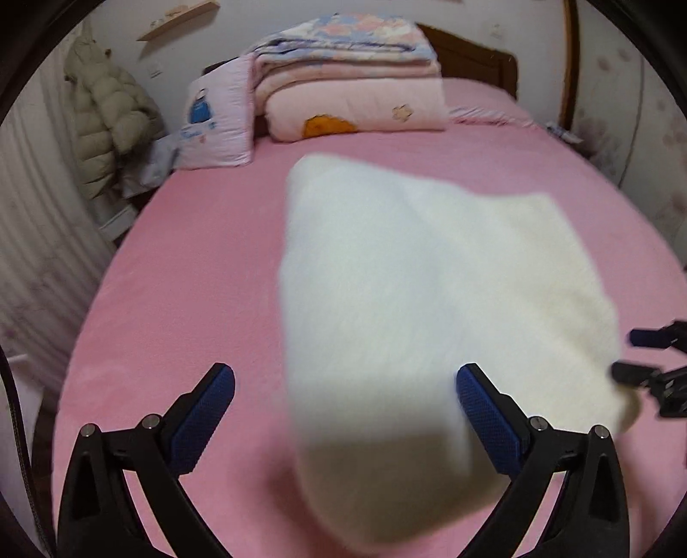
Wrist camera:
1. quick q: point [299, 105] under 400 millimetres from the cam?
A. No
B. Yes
A. No
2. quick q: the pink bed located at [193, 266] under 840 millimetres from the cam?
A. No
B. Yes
B. Yes
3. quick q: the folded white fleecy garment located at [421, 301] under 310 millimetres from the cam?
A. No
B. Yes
B. Yes
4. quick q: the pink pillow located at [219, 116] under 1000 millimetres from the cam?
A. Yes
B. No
A. Yes
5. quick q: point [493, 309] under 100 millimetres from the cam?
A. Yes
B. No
B. No
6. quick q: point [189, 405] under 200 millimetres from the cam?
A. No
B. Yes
B. Yes
